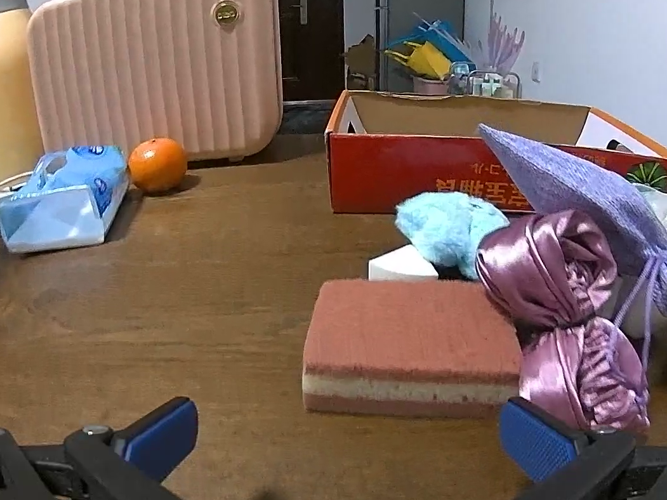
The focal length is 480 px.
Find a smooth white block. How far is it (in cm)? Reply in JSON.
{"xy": [398, 263], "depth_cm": 28.8}
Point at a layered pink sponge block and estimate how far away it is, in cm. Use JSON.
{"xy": [410, 345], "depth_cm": 20.7}
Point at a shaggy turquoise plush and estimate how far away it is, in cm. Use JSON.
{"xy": [449, 227], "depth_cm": 28.9}
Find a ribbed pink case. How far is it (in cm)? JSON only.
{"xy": [155, 70], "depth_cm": 45.3}
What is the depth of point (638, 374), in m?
0.19
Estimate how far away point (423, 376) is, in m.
0.20
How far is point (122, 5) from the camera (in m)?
0.41
